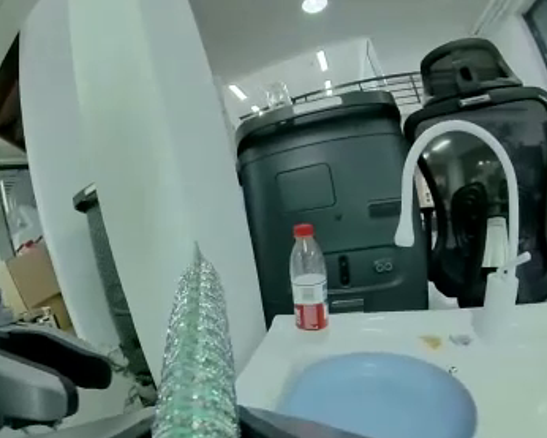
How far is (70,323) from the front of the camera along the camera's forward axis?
84.8 cm

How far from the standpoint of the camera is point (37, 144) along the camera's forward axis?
2.853 feet

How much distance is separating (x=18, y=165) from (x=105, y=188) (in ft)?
6.419

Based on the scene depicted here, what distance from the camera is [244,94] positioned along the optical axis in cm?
561.1

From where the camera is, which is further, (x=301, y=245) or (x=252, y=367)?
(x=301, y=245)

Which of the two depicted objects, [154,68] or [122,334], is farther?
[122,334]

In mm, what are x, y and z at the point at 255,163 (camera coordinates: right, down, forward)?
(-53, -173, 774)

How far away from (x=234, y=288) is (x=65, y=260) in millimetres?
983

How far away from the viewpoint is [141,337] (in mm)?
416

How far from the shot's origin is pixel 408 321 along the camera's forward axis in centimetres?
44.9

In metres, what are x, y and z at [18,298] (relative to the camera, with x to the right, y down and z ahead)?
(-1.203, 0.299, 0.680)

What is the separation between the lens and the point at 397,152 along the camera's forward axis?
73.0cm

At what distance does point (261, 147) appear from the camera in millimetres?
763

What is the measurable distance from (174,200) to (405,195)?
34.8 centimetres

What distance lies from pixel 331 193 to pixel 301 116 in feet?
0.745

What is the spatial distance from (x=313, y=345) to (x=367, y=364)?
4.20 inches

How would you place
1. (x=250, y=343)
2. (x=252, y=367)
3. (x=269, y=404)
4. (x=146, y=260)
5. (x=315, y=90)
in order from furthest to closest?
(x=315, y=90), (x=250, y=343), (x=146, y=260), (x=252, y=367), (x=269, y=404)

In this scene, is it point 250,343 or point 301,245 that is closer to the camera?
point 301,245

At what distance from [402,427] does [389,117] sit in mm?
766

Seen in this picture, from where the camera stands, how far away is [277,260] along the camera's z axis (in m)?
0.760

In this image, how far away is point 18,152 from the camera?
1780 mm

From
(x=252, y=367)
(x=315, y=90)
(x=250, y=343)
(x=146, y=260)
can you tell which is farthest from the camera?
(x=315, y=90)

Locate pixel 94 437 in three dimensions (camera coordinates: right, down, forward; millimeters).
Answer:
(-53, 66, 39)
